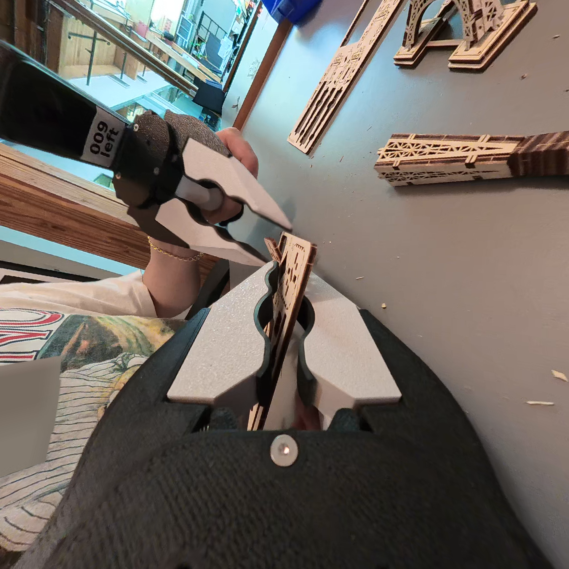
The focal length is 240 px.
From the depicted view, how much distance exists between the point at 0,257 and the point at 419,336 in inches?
144.34

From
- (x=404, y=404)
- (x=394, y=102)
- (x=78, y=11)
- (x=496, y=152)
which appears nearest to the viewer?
(x=404, y=404)

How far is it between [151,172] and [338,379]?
20.2 cm

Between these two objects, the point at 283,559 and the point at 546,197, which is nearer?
the point at 283,559

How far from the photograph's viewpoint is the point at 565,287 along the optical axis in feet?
0.235

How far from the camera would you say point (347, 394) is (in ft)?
0.211

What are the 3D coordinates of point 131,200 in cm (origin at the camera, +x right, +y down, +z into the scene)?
(-12.5, -6.9, 19.5)

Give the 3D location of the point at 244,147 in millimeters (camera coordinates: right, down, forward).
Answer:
(-35, -121, 211)

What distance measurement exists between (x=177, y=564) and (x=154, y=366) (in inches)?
1.78

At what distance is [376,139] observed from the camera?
0.168 m

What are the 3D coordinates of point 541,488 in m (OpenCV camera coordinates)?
(0.068, 0.054, 0.064)

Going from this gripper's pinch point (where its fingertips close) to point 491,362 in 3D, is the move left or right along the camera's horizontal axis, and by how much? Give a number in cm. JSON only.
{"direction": "right", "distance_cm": 6.9}

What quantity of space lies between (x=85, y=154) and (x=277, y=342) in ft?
0.643

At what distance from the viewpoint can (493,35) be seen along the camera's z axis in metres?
0.111

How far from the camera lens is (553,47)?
0.095 meters

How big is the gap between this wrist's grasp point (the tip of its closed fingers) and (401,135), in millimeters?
91

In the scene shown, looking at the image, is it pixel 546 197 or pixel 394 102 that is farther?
pixel 394 102

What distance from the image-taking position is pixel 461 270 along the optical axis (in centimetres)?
9.7

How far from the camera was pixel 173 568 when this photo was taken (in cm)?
3.6

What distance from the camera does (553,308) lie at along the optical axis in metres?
0.072

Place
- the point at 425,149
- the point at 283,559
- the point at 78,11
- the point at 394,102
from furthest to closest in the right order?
the point at 78,11 → the point at 394,102 → the point at 425,149 → the point at 283,559

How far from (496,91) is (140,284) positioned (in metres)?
0.460

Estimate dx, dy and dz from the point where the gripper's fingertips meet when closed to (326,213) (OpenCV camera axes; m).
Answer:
(0.034, -0.042, 0.038)

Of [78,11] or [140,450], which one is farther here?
[78,11]

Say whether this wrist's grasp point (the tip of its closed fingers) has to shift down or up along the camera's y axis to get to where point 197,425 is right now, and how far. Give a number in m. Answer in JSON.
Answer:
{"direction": "down", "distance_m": 0.049}

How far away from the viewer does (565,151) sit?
71mm

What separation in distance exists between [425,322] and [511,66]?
0.121 meters
